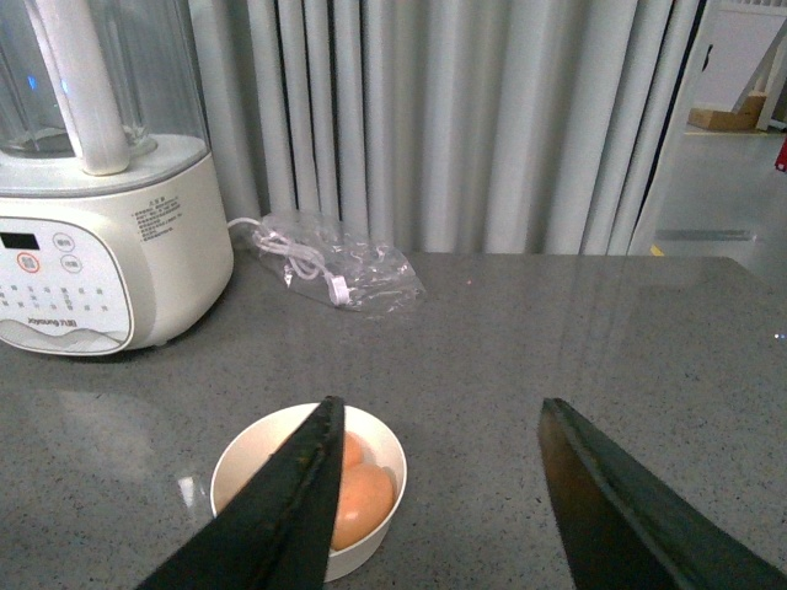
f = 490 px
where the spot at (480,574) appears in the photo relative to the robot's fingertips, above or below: Below
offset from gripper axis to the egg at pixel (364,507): Left 26 millimeters, down 178 millimeters
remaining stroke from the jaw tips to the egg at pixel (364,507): 111 millimeters
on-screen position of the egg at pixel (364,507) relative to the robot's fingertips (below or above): Below
